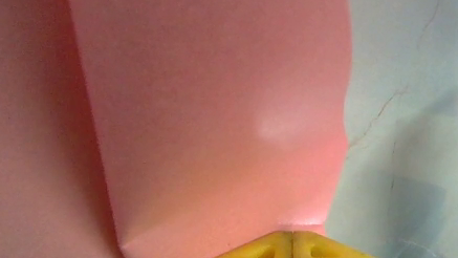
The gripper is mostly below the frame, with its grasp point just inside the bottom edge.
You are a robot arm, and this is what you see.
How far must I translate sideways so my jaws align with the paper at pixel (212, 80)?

1.5 centimeters to the left

